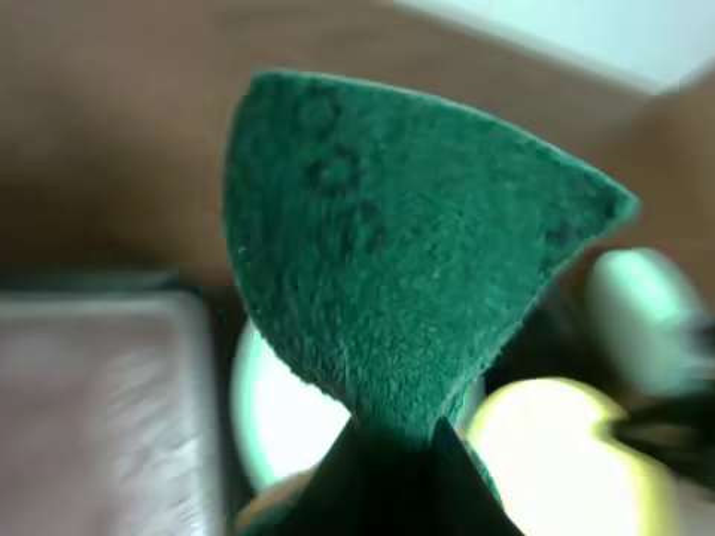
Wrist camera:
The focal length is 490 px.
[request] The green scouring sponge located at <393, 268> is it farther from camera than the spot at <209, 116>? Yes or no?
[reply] No
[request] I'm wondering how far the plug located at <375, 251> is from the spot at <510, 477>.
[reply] No plug in view
